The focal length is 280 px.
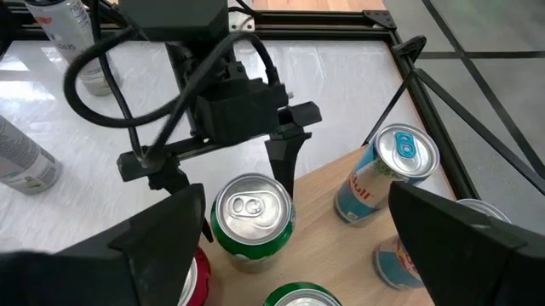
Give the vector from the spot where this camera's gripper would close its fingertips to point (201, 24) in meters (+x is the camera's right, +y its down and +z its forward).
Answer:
(-0.050, -0.090, 0.044)

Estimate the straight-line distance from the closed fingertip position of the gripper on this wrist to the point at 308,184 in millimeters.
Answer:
243

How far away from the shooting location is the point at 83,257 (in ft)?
0.16

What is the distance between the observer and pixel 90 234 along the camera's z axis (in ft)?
1.13

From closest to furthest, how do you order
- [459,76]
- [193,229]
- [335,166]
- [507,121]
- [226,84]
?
[193,229], [226,84], [335,166], [507,121], [459,76]

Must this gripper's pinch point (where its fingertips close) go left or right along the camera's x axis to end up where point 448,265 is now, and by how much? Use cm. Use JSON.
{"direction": "right", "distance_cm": 3.8}

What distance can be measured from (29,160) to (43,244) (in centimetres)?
10.4

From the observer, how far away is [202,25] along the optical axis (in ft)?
0.50

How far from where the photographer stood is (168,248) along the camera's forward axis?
0.08 metres

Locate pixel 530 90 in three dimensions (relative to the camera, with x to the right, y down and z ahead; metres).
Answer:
(1.763, -0.429, 1.874)

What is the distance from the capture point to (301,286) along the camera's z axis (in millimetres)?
186

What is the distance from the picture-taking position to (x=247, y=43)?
0.55 meters

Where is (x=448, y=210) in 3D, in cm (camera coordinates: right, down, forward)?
(5.0, 1.6, 7.7)

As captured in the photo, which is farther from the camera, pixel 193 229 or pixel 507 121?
pixel 507 121

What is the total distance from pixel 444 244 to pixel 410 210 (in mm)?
16

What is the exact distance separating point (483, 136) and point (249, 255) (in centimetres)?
23.1

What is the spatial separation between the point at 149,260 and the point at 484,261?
80mm

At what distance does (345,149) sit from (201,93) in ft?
0.96

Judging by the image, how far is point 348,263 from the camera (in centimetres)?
30.4

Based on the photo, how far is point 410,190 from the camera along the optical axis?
0.09 m

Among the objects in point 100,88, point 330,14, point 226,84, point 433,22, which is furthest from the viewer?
point 433,22

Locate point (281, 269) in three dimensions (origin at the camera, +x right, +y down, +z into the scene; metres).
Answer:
(0.010, 0.125, 0.295)

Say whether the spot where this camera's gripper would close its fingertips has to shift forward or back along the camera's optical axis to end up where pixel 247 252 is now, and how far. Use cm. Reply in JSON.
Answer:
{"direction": "forward", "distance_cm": 8.7}

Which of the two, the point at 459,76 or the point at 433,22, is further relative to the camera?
the point at 433,22

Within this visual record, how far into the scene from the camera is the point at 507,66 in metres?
1.99

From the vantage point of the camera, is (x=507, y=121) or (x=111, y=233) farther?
(x=507, y=121)

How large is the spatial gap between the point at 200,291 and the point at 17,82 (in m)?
0.50
